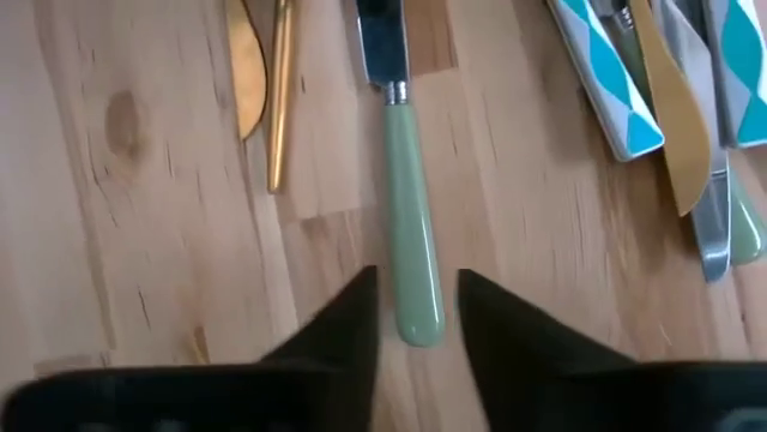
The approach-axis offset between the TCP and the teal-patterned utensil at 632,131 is 4.4 centimeters.
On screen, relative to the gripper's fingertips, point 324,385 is lower.
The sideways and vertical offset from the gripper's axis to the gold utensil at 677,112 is 9.4 centimeters to the right and 4.2 centimeters up.
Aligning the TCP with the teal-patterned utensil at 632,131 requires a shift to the right.
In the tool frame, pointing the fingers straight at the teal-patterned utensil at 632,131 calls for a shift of 7.6 centimeters to the right and 3.6 centimeters up.
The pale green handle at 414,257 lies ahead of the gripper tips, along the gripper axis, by 4.6 centimeters.
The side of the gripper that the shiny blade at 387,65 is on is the left.
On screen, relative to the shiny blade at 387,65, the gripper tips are lower.
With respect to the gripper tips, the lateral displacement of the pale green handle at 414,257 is 0.1 centimeters to the left.
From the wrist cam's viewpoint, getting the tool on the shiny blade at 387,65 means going up.
